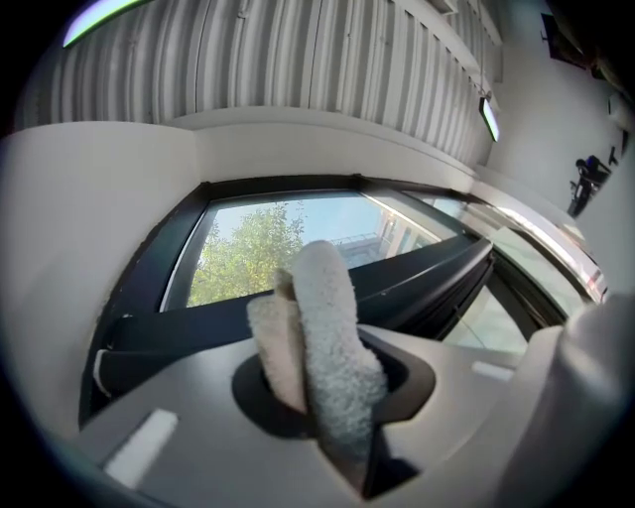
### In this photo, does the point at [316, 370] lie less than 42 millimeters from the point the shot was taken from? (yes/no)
No

